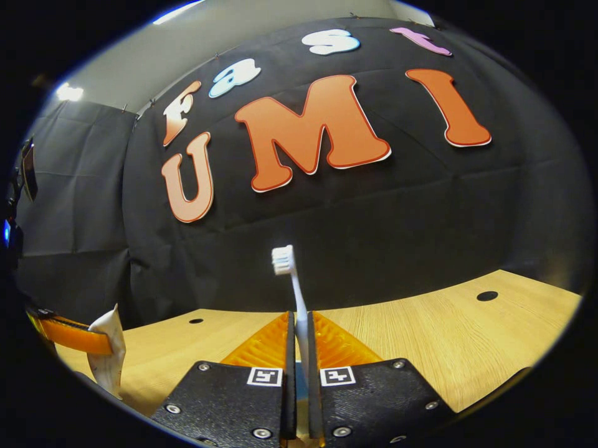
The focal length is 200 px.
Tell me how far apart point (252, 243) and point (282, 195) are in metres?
0.167

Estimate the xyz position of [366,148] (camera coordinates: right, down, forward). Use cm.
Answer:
(14.9, -18.9, 39.2)

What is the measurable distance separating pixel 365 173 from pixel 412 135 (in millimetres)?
159

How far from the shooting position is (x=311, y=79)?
391 mm

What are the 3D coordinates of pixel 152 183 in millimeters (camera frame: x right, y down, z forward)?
(-542, -177, 580)

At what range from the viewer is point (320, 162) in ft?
1.406

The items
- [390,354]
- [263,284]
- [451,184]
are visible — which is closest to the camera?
[390,354]

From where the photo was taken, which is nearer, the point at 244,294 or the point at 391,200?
the point at 391,200

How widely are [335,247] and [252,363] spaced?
39.6 centimetres

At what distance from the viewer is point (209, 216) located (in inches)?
21.53

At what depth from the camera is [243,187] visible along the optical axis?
1.630 ft

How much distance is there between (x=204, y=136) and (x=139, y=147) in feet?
1.392

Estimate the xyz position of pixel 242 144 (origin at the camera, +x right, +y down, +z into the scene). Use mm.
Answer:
(-150, -242, 479)

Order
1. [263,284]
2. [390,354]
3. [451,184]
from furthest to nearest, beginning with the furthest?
[263,284] → [451,184] → [390,354]

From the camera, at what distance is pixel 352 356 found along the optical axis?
0.080m

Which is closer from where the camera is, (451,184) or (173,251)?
(451,184)

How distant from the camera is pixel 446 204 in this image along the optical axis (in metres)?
0.361

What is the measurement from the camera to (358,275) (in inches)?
17.69

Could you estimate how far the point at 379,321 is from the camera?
0.350 metres

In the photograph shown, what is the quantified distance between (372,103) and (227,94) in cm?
43.5

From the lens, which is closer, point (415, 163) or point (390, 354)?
point (390, 354)

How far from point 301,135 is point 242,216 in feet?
0.914

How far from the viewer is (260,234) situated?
0.505 m
